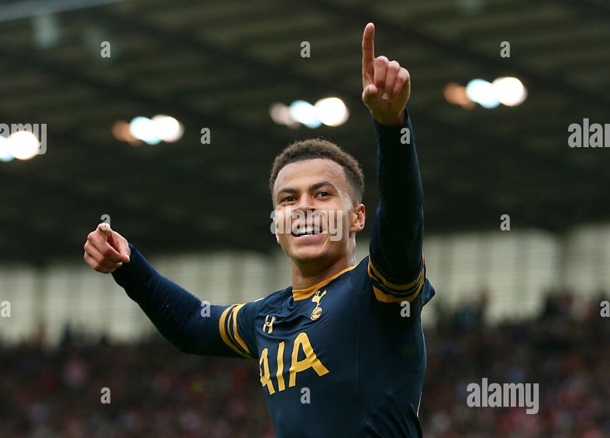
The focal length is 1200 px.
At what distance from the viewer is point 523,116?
25884 millimetres

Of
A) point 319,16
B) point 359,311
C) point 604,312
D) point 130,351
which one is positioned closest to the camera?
point 359,311

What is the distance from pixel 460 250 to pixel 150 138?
11122mm

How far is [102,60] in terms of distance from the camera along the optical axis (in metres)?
23.5

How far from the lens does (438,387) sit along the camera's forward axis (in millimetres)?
26103

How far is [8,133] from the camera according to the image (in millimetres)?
26872

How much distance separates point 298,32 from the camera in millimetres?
22236

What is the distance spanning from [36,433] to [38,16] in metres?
12.2

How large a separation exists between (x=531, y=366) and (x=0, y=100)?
12.7 m

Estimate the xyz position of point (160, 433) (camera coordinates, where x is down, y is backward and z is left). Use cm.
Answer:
(498, -2760, 336)

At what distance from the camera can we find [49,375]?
3274 cm

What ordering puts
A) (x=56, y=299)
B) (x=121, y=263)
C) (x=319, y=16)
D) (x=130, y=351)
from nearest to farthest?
(x=121, y=263)
(x=319, y=16)
(x=130, y=351)
(x=56, y=299)

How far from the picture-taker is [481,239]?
34.6 metres

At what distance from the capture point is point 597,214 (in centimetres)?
3260

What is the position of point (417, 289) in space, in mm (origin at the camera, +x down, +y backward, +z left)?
(248, -4225, -397)

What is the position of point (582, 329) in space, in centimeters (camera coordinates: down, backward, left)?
(241, -2598, -604)

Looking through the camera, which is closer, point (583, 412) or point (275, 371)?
point (275, 371)

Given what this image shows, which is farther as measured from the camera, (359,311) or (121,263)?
(121,263)

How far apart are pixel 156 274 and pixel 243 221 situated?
2967 cm

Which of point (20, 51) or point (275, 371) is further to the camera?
point (20, 51)

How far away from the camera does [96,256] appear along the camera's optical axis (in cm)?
515

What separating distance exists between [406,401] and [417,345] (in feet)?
0.68

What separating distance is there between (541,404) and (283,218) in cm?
2022
